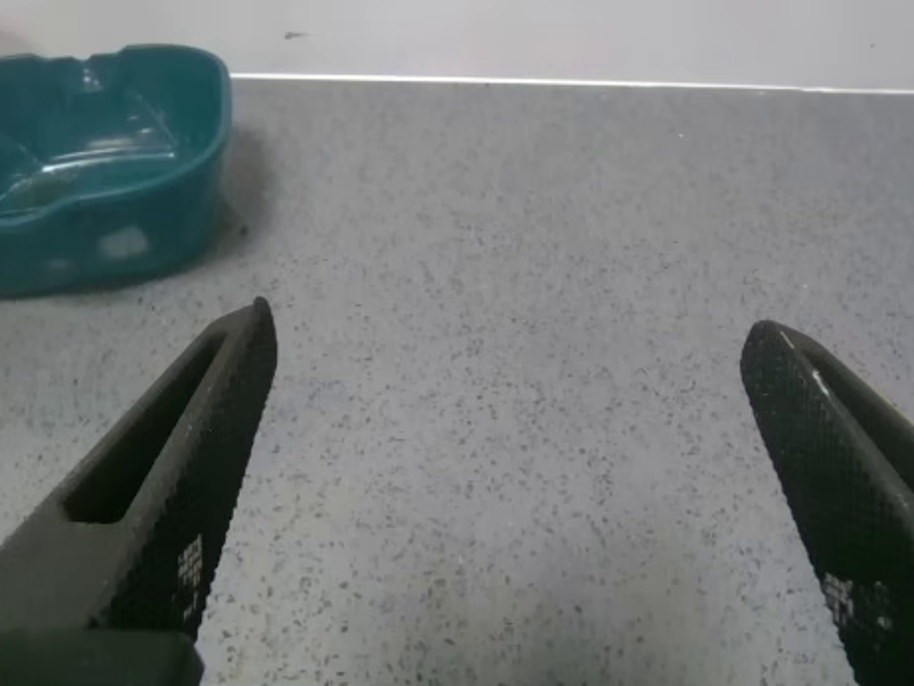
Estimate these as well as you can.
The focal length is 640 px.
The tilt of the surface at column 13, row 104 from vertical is 18 deg.
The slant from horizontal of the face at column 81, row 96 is 69 deg.
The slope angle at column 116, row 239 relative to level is 73 deg.
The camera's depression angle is 45 deg.
